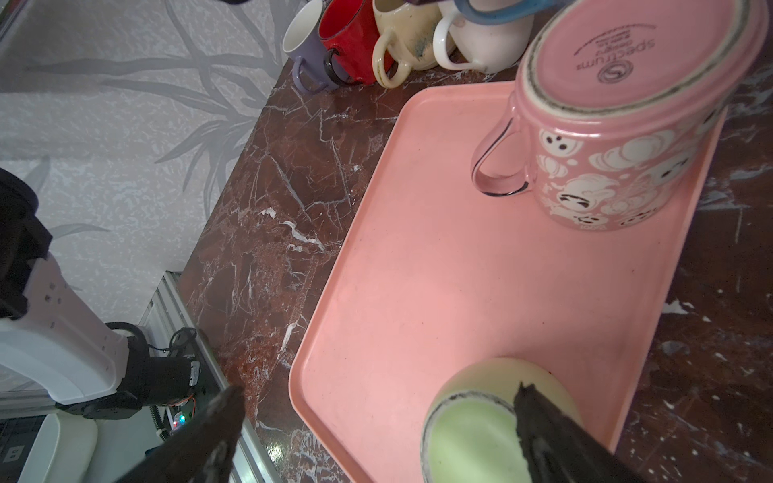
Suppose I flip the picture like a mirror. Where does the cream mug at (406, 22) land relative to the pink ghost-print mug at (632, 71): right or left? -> right
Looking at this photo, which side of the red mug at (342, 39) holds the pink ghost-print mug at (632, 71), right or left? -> right
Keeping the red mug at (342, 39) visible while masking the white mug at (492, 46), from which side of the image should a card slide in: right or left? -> right
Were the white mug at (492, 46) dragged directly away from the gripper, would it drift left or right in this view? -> right
